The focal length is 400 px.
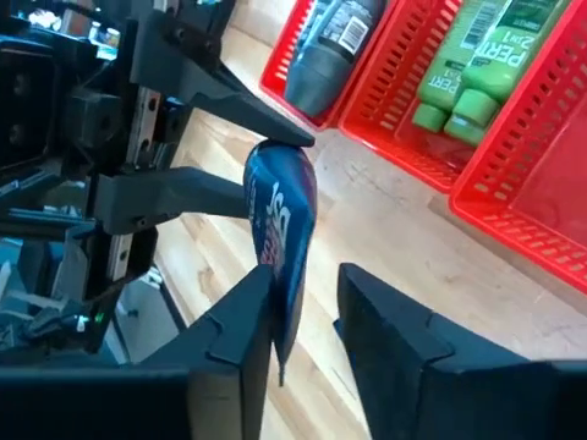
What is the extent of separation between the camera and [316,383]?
372 millimetres

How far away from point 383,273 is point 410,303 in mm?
262

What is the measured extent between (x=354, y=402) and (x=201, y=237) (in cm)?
30.4

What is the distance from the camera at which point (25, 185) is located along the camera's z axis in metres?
0.543

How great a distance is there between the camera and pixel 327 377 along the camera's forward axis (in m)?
0.364

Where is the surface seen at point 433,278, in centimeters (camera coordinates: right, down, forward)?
(10.5, 4.4, 30.5)

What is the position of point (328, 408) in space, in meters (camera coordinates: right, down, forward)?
(0.031, 0.170, 0.359)

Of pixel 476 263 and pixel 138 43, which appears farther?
pixel 476 263

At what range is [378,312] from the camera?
3.02 inches

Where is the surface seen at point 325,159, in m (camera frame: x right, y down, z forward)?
(0.031, -0.060, 0.395)

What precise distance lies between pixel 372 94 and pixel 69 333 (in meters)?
0.726

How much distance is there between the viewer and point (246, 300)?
3.19 inches

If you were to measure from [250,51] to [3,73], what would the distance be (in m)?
0.428

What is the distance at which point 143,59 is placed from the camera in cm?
15.1

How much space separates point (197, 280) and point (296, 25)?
34.4 centimetres

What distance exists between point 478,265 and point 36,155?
271 millimetres

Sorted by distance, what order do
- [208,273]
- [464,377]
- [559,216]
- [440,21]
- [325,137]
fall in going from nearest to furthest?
[464,377] < [559,216] < [440,21] < [325,137] < [208,273]

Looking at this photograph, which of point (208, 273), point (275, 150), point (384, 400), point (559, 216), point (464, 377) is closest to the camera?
point (464, 377)

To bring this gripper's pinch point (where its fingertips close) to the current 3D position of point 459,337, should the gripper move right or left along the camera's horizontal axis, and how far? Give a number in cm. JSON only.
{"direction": "right", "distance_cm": 2.2}

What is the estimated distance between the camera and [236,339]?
0.215ft

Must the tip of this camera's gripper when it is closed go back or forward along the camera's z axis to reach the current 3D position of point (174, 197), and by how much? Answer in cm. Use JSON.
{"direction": "forward", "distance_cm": 5.9}

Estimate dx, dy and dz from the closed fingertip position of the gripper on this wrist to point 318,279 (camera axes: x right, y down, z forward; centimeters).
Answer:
(1.8, 3.8, 27.7)

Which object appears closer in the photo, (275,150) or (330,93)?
(275,150)

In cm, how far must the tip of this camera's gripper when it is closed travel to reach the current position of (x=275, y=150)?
5.5

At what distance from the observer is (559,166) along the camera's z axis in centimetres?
25.3

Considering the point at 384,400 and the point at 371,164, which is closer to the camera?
the point at 384,400

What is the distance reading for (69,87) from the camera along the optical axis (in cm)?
15.6
